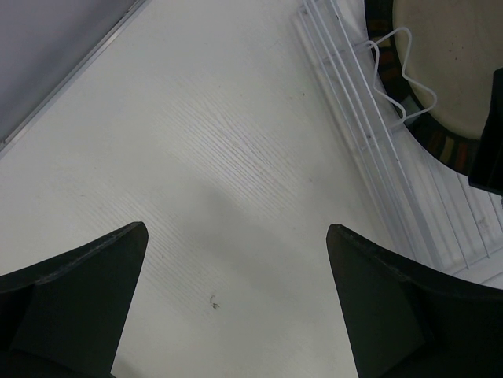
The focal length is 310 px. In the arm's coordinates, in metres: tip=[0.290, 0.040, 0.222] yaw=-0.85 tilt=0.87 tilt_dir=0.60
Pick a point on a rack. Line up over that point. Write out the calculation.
Rack: at (444, 224)
Spot straight below the gripper: (217, 204)
Gap right in the image ≈ 0.287 m
Gap up in the image ≈ -0.025 m
Image right, in the arm's axes = (cos(yaw), sin(yaw)) = (cos(-0.85), sin(-0.85)) = (0.660, -0.751)
Image up, in the arm's axes = (-sin(yaw), cos(yaw)) = (0.751, 0.660)
Move = gap right * image right + gap up * image up = 0.287 * (0.660, -0.751) + (-0.025) * (0.751, 0.660) = (0.171, -0.232) m
Goal = tip + move = (0.290, 0.040) + (0.171, -0.232) = (0.461, -0.192) m
Distance to move = sqrt(0.171^2 + (-0.232)^2) = 0.288 m
Lined up already (within 0.02 m)? 0.288 >= 0.02, so no
